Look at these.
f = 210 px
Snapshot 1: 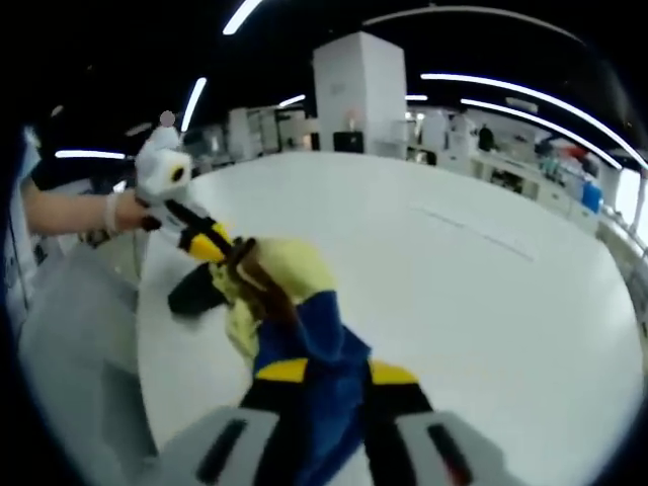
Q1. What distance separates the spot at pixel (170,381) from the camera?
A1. about 14.5 cm

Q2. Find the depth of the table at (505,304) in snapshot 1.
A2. about 20.4 cm

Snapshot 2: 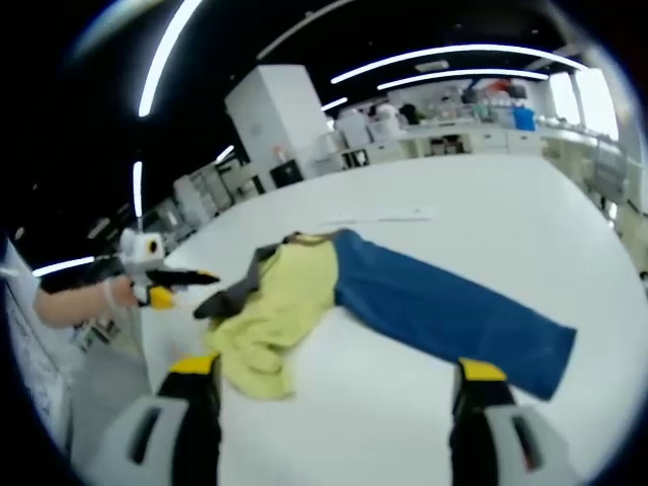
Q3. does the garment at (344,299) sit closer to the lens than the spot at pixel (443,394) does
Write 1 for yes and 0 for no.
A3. 0

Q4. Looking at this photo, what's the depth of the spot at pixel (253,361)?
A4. about 22.5 cm

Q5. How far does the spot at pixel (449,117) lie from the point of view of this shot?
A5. about 384.7 cm

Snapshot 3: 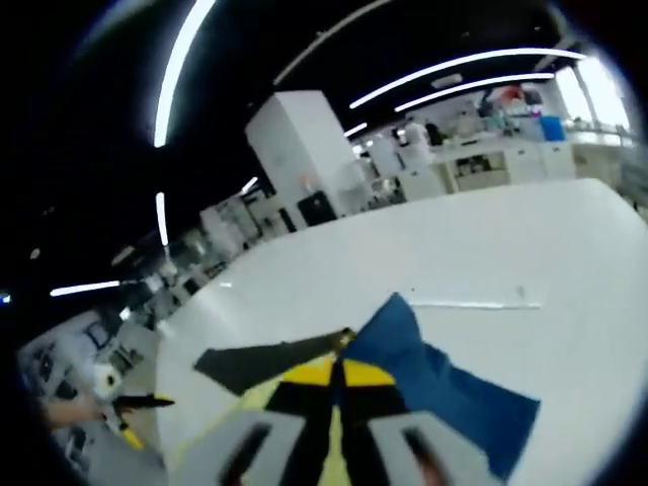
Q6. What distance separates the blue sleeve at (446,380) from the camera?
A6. about 18.9 cm

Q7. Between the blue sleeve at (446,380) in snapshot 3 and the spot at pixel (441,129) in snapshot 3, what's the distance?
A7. about 674.6 cm

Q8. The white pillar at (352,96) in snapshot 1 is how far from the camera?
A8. about 216.3 cm

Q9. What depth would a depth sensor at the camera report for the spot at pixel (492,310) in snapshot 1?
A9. about 20.1 cm

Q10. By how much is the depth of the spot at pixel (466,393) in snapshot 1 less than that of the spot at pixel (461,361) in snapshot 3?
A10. 7.5 cm

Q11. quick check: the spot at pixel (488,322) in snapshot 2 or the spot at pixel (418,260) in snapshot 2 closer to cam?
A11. the spot at pixel (488,322) in snapshot 2

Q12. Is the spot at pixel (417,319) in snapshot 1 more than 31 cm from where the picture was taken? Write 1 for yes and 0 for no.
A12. 0

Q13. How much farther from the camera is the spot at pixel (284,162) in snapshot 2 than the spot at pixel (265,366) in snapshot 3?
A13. 227.7 cm

